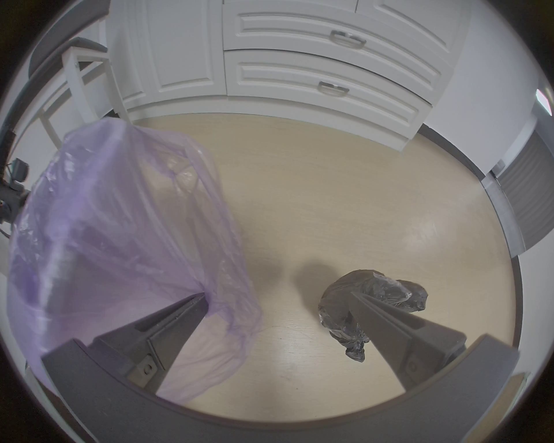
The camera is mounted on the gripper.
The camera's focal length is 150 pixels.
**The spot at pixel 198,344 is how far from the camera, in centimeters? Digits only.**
18.5

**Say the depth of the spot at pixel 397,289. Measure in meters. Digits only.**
0.100

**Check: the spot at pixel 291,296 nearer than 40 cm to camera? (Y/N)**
Y.

